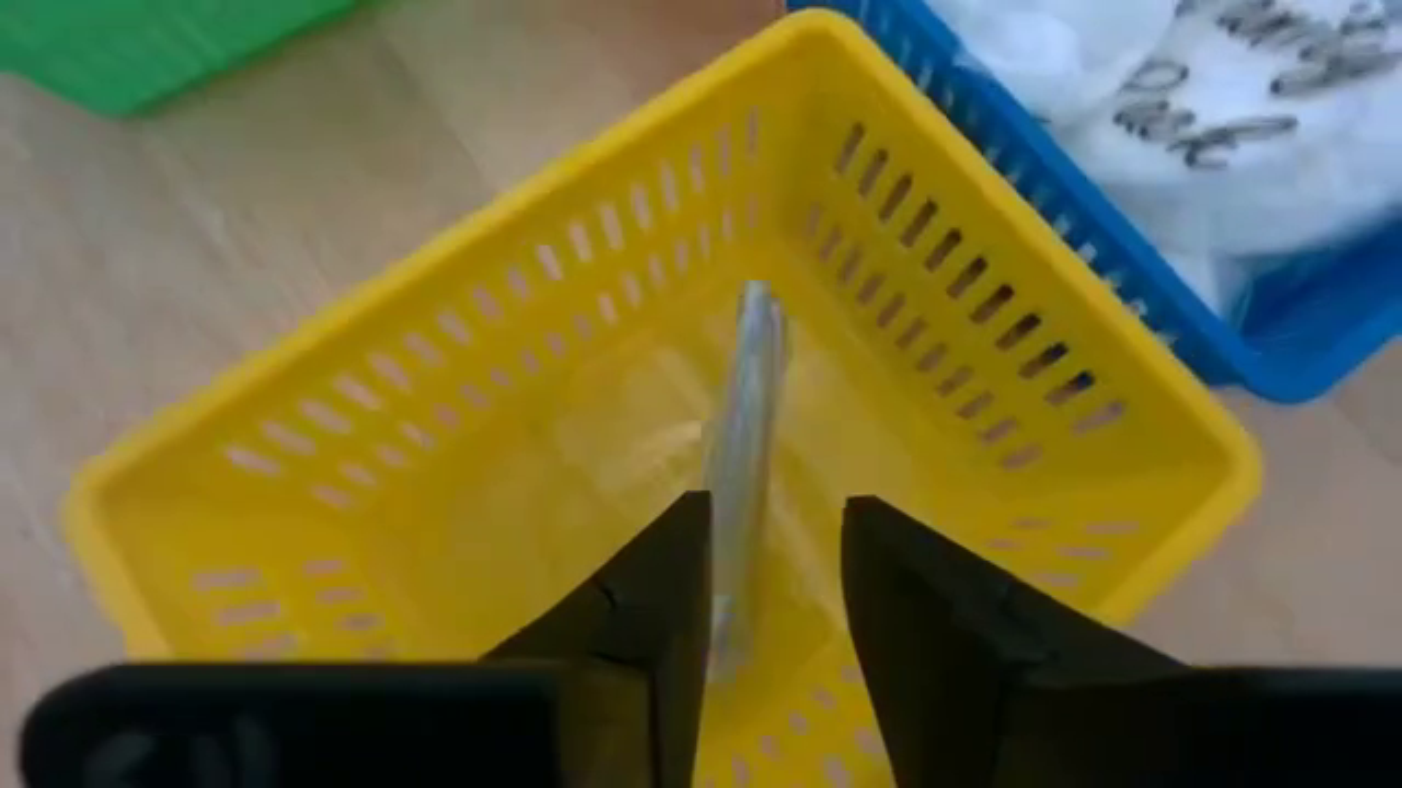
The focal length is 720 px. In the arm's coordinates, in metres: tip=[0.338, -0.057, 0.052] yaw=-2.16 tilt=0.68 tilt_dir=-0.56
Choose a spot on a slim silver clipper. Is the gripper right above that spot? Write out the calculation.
Slim silver clipper: at (745, 438)
Going straight down, the gripper lands at: (758, 554)
Offset right in the image ≈ -0.002 m
Offset up in the image ≈ 0.025 m
Image right, in the arm's axes = (cos(yaw), sin(yaw)) = (cos(-2.16), sin(-2.16)) = (-0.556, -0.831)
Image up, in the arm's axes = (-sin(yaw), cos(yaw)) = (0.831, -0.556)
Move = offset right · image right + offset up · image up = -0.002 · (-0.556, -0.831) + 0.025 · (0.831, -0.556) = (0.022, -0.012) m
Goal = tip + move = (0.338, -0.057) + (0.022, -0.012) = (0.360, -0.069) m
Length of the move = √(0.022² + (-0.012)²) = 0.025 m
Lined up (within 0.02 m)? 0.025 ≥ 0.02, so no
